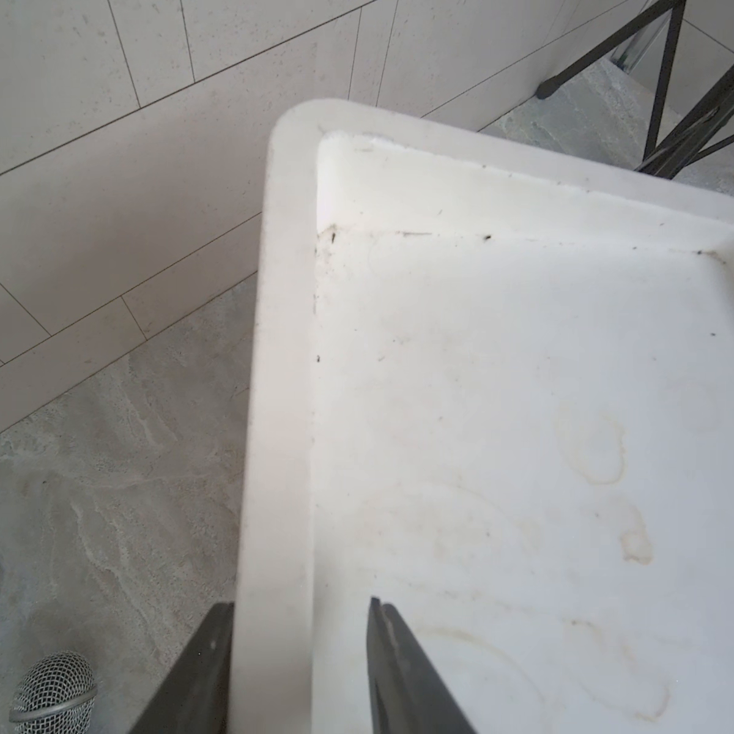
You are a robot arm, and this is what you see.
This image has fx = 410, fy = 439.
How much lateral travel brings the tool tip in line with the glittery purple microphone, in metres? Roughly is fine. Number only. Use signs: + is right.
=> -0.16
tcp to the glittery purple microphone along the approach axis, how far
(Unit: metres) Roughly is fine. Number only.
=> 0.08
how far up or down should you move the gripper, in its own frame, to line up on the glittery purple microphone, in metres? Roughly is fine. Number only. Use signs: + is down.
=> 0.19
